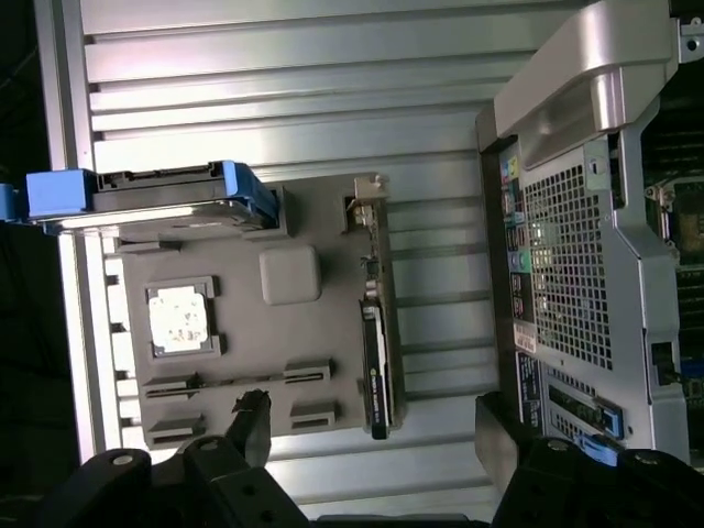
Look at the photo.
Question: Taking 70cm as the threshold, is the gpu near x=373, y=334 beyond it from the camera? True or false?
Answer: False

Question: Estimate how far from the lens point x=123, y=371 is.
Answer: Approx. 36.5cm

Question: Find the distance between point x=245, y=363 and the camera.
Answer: Approx. 35.5cm

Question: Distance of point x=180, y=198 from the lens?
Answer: Approx. 20.5cm

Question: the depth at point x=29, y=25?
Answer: Approx. 119.0cm

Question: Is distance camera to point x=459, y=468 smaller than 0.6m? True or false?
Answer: True

